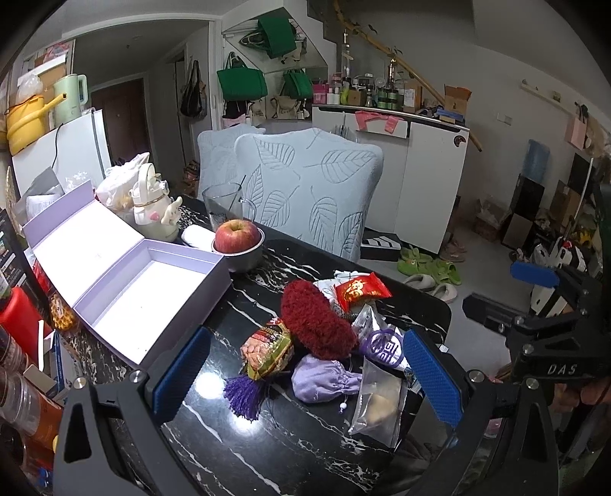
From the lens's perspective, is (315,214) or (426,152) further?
(426,152)

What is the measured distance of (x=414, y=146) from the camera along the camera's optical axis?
127.4 cm

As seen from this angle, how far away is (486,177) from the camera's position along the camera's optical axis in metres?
1.797

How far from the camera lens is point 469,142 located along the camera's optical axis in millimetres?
1727

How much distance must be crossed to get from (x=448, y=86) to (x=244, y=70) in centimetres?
159.8

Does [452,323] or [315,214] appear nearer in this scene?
[315,214]

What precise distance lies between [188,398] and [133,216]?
48.5 centimetres

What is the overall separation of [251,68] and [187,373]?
89.16 inches

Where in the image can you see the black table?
(267, 439)

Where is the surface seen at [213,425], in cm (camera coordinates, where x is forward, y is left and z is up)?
(20.1, 10.3, -19.0)

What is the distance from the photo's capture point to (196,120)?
76.37 inches

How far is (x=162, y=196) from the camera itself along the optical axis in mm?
433

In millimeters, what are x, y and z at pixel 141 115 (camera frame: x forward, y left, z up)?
(2461, 2530, 2221)

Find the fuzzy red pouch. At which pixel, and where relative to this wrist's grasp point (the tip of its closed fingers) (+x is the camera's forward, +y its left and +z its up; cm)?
(315,322), offset (10.9, -1.2, -3.3)

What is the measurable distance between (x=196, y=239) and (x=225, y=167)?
1.910 ft

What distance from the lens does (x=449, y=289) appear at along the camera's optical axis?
124.1cm

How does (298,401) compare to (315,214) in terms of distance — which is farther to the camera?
(315,214)

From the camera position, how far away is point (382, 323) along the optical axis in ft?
0.895

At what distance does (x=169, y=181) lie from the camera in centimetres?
311.4
